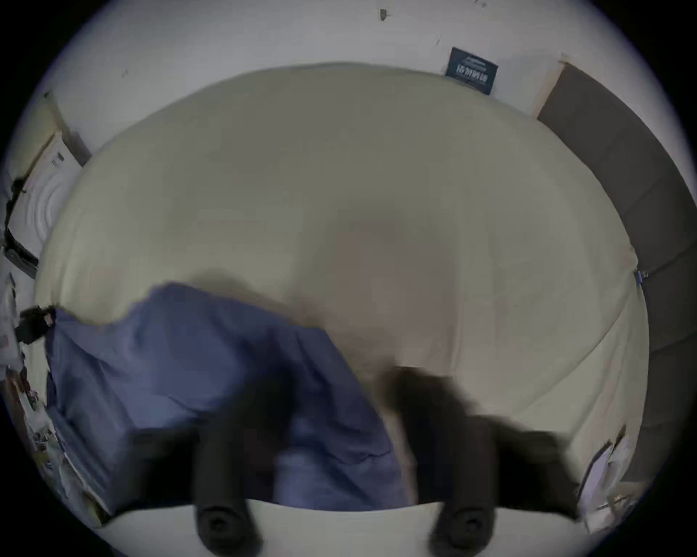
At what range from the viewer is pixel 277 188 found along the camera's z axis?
15.3 centimetres

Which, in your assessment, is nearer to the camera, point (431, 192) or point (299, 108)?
point (431, 192)

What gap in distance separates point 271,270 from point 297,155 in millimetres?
119

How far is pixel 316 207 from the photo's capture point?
5.70 inches

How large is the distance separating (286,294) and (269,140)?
17.9 cm

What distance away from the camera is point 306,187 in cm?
15.2

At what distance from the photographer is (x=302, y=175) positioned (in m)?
0.158

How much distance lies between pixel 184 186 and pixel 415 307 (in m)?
0.249

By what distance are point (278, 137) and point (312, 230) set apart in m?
0.139

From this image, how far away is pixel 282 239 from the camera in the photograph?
13.5cm

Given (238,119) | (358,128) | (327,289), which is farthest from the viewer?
(238,119)

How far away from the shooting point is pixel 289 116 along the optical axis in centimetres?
20.5

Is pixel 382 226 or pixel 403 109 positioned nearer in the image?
pixel 382 226

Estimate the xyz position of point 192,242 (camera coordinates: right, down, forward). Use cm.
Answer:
(-12.7, -3.0, 13.5)

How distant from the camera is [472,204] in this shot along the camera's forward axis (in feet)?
0.494

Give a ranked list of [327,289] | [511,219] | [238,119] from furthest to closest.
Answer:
[238,119] → [511,219] → [327,289]

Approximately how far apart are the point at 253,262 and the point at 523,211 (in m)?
0.246

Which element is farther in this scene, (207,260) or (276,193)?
(276,193)

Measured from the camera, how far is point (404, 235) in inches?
5.41

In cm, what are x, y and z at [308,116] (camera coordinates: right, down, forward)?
(-5.0, -20.3, 20.2)

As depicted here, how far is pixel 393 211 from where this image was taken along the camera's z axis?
0.474 feet

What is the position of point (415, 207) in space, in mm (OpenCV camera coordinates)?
(51, -54, 147)

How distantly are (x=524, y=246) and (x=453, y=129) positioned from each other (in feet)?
0.598
